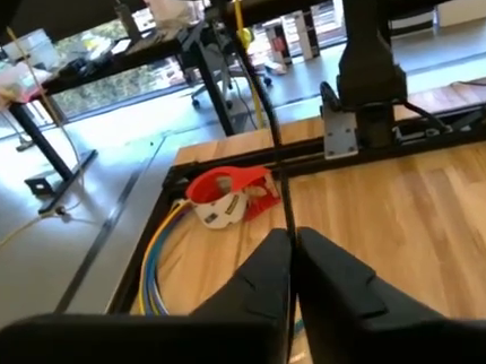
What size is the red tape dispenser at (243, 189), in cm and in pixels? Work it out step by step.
Physical size: about 12.1 cm
Endpoints: (194, 207), (272, 179)
Size in pixels = sqrt((272 - 194)^2 + (207 - 179)^2) = 83 px
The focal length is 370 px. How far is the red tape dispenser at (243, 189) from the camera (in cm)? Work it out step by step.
Depth = focal length * physical size / size in pixels = 370 * 12.1 / 83 = 53.9 cm
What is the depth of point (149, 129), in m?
3.146
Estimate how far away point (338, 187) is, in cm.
54.2
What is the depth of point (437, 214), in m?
0.445
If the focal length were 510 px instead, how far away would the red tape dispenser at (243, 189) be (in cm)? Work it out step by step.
Depth = focal length * physical size / size in pixels = 510 * 12.1 / 83 = 74.3 cm
